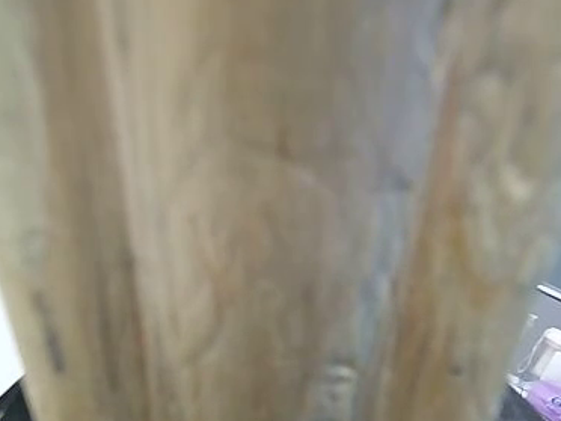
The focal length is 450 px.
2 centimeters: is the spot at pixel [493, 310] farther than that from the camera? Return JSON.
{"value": true}

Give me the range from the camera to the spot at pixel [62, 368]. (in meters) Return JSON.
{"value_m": 0.048}

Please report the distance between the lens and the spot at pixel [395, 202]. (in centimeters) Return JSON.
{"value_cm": 4.4}

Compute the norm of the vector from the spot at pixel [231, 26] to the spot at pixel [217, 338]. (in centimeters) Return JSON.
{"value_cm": 2.9}

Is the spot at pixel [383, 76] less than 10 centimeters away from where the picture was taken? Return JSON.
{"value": true}

